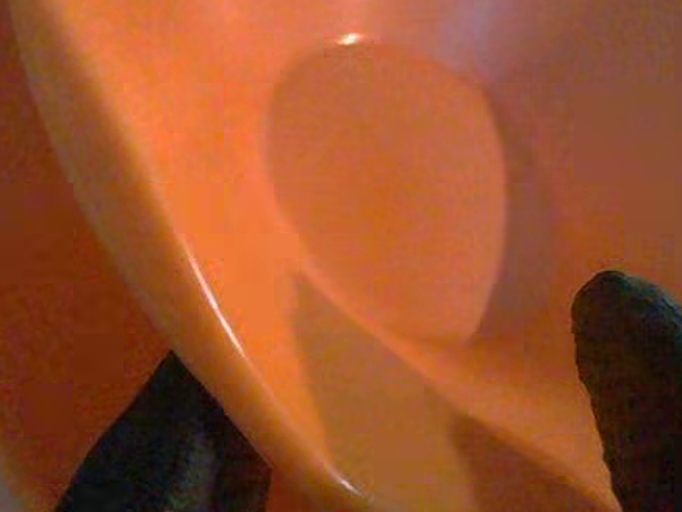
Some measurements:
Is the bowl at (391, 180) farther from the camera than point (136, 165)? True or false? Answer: True.
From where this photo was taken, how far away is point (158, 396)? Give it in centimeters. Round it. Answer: 7
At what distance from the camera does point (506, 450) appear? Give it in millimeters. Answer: 87
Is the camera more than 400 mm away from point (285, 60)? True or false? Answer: False.
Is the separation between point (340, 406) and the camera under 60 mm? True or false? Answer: False.
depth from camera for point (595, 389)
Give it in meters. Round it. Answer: 0.09
